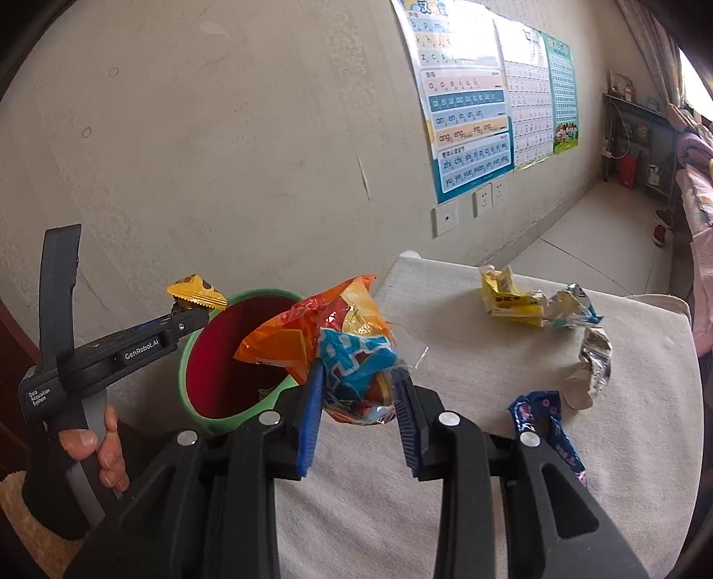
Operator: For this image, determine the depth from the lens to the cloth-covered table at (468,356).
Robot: Approx. 292mm.
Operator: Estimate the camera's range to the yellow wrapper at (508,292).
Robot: Approx. 287mm.
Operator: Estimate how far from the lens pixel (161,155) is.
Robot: Approx. 320mm.
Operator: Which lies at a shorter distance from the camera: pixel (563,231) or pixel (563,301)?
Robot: Pixel (563,301).
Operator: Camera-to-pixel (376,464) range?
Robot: Approx. 233mm.
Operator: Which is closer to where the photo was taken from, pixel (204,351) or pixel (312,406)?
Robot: Pixel (312,406).
